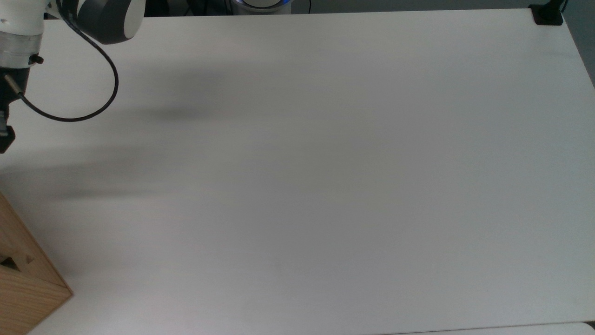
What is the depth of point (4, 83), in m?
0.54
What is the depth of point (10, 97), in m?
0.56
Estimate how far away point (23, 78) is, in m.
0.56
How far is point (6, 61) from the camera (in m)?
0.52
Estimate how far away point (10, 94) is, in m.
0.56
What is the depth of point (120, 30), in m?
0.58
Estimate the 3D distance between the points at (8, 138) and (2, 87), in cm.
6.9
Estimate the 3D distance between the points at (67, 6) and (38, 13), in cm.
4.5
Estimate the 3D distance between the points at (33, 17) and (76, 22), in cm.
6.5
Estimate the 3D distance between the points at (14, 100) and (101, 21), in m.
0.16
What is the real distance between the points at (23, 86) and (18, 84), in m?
0.01
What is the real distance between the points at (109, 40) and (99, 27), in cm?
2.7
